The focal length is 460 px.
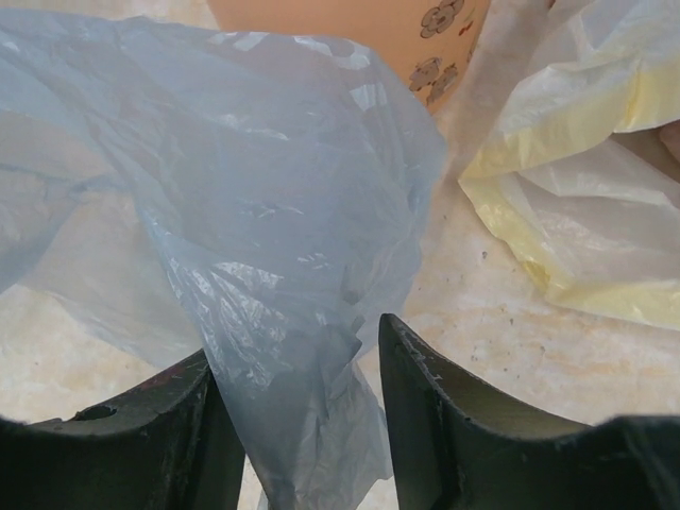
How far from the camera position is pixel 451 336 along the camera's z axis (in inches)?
14.03

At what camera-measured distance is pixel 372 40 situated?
0.276 m

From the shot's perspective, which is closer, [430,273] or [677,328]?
[677,328]

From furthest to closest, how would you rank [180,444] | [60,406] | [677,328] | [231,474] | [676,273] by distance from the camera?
1. [60,406]
2. [676,273]
3. [677,328]
4. [231,474]
5. [180,444]

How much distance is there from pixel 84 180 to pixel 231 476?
410mm

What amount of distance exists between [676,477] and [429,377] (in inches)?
2.40

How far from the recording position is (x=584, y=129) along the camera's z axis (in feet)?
0.769

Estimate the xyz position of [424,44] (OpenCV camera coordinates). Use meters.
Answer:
(0.054, -0.135, 0.294)

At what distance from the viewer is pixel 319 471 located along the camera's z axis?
0.417 feet

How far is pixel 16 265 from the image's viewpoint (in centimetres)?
41.1

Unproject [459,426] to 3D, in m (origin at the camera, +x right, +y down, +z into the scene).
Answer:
(0.017, 0.025, 0.066)

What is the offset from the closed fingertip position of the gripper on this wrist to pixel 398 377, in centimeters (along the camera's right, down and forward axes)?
(2.1, 0.8, -3.9)

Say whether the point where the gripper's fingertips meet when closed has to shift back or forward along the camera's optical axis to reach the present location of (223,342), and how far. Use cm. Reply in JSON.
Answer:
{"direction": "back", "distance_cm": 3.1}

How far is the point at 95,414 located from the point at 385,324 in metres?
0.082

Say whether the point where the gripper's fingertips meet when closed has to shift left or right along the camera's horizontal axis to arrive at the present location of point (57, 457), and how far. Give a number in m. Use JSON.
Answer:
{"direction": "left", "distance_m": 0.019}

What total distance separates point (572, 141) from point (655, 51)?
6.3 centimetres

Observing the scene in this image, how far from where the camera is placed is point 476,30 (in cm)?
33.1

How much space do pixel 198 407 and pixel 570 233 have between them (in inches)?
13.93

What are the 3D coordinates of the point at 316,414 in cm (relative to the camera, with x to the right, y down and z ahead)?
(-0.7, 4.4, 12.5)

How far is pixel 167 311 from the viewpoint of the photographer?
1.261ft

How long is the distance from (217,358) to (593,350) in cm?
32.7

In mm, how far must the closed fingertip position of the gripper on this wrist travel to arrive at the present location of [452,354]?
230

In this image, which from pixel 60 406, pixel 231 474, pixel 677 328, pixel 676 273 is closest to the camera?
pixel 231 474

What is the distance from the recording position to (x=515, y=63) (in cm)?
42.4

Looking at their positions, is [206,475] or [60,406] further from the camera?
[60,406]

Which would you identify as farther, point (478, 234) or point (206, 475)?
point (478, 234)

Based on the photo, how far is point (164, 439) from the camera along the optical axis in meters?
0.062
